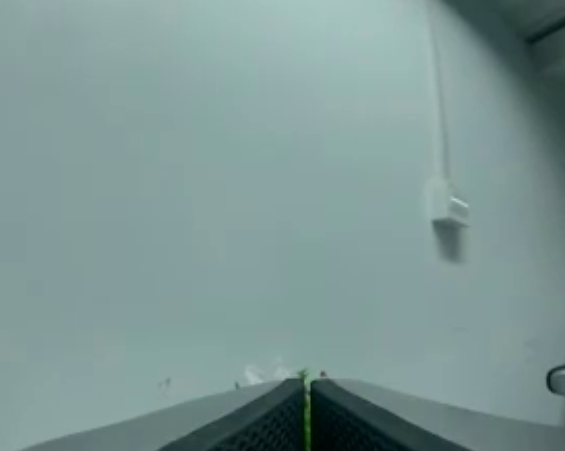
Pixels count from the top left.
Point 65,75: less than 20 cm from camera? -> nope
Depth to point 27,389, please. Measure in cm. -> about 27.9 cm
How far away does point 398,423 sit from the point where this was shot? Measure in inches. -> about 2.8 in
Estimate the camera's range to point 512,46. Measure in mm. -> about 1117 mm
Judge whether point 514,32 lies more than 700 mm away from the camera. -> yep
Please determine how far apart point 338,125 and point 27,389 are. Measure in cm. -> about 60.0 cm
